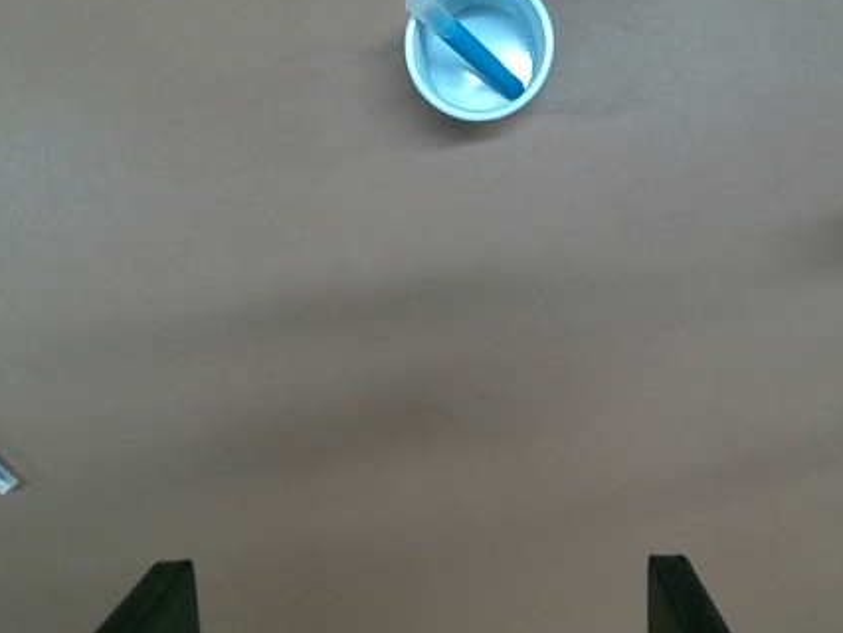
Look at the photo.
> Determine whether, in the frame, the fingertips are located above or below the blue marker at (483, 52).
below
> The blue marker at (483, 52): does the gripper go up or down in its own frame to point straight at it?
up
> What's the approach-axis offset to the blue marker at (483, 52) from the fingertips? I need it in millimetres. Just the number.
348
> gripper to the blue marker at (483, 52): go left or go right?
right
